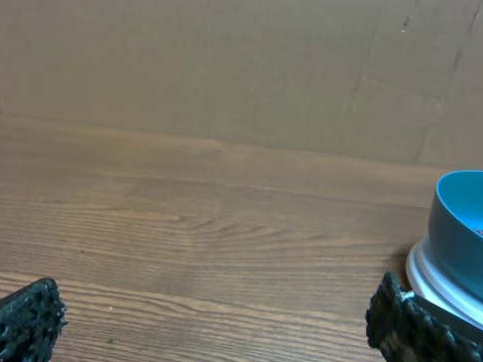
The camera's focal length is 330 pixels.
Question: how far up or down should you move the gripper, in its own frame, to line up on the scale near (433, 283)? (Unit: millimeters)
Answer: Down 144 mm.

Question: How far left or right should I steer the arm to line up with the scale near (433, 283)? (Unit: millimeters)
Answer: Right 195 mm.

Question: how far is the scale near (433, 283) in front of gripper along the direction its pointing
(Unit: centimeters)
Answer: 15.8 cm.

